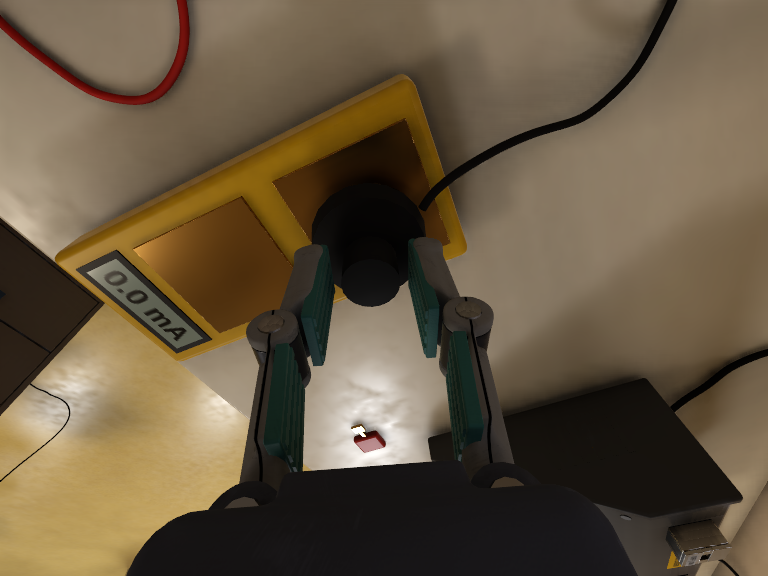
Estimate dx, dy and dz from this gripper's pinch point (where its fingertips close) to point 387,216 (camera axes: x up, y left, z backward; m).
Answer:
(0.030, -0.007, -0.010)

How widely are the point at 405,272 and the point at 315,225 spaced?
0.047m

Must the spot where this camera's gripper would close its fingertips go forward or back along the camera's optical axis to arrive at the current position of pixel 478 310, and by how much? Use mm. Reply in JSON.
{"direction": "back", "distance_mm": 35}

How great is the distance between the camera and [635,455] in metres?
0.288

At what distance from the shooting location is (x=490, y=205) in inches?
8.65

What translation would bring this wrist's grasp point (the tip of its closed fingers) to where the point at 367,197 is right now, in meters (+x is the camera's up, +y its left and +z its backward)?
(0.037, 0.002, -0.007)

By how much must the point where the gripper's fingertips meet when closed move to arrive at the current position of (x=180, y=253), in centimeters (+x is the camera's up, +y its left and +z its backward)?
(1.9, 10.8, -5.6)

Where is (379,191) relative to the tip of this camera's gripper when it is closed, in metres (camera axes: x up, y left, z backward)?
(0.041, -0.003, -0.012)

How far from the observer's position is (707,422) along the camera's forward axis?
1.304 ft

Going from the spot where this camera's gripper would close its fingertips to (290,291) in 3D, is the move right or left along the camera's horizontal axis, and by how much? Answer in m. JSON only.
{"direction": "left", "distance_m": 0.026}

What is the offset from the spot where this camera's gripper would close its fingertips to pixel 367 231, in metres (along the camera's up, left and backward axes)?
(0.023, 0.002, -0.009)

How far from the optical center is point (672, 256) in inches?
9.92

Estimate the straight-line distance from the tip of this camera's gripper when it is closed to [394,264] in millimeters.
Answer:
13

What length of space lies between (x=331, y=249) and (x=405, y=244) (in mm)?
33

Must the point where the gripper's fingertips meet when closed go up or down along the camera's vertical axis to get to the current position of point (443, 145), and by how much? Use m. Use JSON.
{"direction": "up", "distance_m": 0.080}

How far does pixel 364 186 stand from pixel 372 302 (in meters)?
0.051

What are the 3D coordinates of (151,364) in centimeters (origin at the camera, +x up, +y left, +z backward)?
(-34.3, 104.2, -154.2)

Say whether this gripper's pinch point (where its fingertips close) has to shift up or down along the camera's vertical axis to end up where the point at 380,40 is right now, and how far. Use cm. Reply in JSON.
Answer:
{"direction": "up", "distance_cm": 11.8}

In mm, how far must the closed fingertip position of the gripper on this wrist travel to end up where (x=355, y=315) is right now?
136

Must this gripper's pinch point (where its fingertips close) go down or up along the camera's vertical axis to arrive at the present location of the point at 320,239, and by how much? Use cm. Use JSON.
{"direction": "up", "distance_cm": 2.1}
